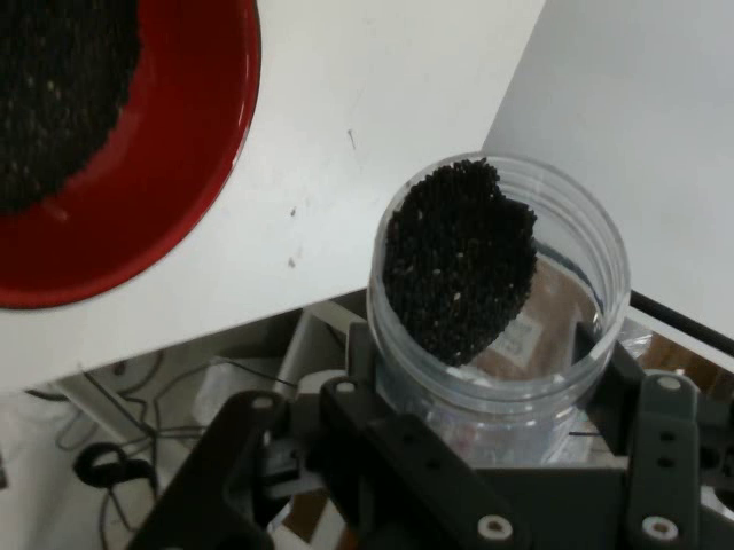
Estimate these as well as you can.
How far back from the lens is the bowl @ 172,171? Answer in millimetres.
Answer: Close to 308 mm.
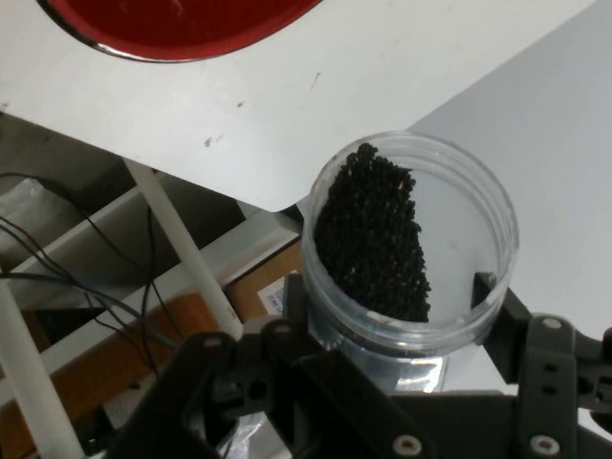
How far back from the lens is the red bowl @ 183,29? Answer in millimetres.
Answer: Close to 256 mm.
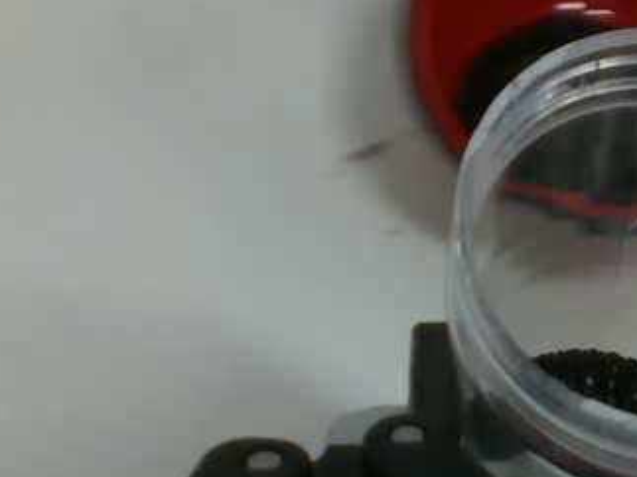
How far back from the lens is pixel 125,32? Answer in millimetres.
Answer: Close to 491 mm.
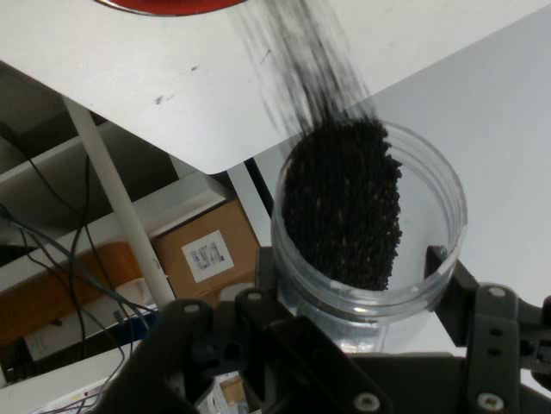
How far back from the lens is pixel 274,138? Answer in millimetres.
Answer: Close to 693 mm.
